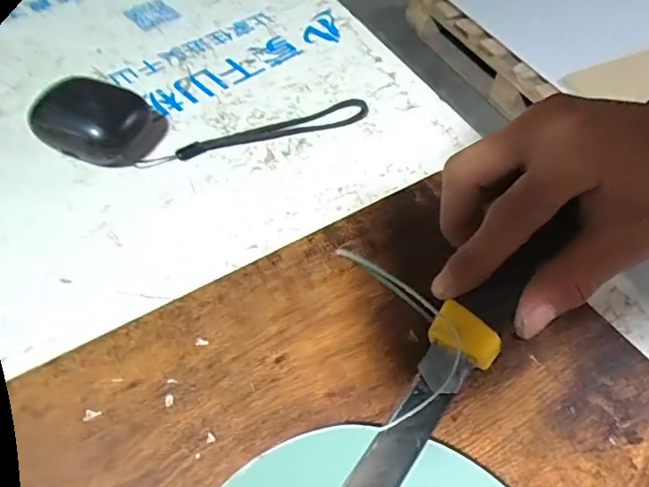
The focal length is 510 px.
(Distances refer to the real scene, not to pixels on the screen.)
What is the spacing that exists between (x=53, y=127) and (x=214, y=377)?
171mm

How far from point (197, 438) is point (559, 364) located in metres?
0.163

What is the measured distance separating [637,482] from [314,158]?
0.224m

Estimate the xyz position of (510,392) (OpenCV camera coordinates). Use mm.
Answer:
(82, 66, 224)

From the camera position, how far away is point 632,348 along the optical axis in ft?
0.788

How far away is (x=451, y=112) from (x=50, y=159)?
0.252 meters

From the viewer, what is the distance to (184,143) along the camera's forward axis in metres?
0.311

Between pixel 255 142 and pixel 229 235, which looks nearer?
pixel 229 235

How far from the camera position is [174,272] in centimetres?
25.7

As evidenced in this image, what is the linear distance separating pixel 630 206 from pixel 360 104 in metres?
0.185

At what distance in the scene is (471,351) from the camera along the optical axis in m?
0.210

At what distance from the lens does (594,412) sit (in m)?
0.221

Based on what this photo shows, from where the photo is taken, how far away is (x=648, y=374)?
23.1 cm

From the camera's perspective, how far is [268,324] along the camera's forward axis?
237 mm

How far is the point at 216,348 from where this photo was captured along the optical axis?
9.00 inches

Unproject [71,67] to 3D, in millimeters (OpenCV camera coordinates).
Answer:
(-174, -121, 349)

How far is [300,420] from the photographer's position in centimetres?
21.2

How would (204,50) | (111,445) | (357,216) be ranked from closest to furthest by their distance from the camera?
1. (111,445)
2. (357,216)
3. (204,50)

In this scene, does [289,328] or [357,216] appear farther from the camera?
[357,216]

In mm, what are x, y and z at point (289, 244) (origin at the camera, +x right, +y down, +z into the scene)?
(-18, 1, 265)

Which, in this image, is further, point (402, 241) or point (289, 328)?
point (402, 241)

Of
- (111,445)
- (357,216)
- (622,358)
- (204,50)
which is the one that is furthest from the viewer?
(204,50)

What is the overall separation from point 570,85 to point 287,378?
6.051 ft
